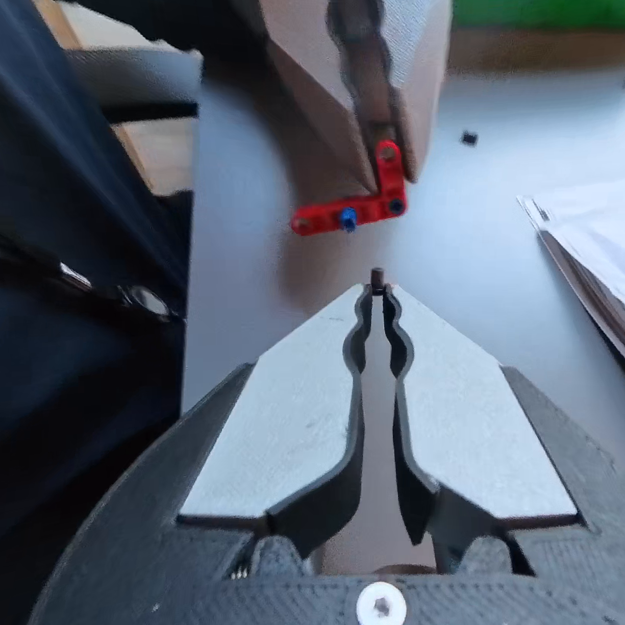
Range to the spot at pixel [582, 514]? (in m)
0.057
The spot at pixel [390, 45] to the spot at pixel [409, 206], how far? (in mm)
107
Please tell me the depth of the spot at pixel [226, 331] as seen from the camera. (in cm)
19.2
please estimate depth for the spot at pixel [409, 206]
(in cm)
22.7
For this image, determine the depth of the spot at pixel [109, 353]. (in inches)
9.1
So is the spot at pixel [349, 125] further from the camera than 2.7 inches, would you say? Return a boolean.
true
